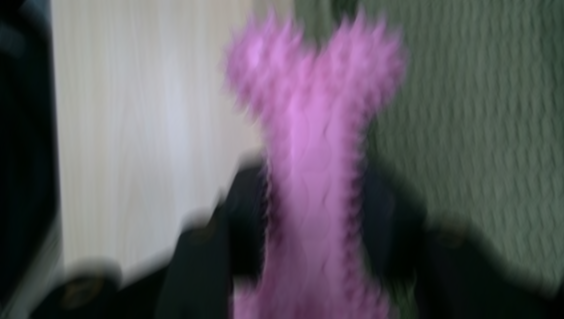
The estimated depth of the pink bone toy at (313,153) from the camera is 74 millimetres.
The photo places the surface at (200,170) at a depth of 269 millimetres.
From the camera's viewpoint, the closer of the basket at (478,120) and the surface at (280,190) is the surface at (280,190).
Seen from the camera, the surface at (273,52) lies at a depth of 72 millimetres.
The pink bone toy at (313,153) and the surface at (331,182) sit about 9 millimetres from each other.
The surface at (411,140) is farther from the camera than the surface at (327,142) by 191 millimetres.
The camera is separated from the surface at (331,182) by 75 millimetres.
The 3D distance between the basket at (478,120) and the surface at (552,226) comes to 113 millimetres.
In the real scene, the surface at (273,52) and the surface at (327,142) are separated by 27 millimetres, point to point.
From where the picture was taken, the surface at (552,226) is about 255 millimetres away.
